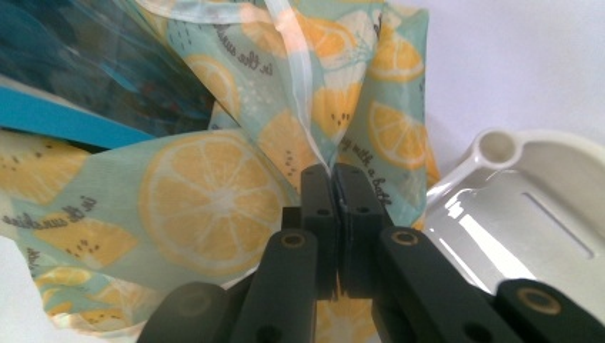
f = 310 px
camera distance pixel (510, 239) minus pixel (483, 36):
-2.5 cm
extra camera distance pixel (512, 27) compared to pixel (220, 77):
4.4 cm
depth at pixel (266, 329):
4.9 cm
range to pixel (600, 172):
10.8 cm
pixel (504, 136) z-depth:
11.5 cm
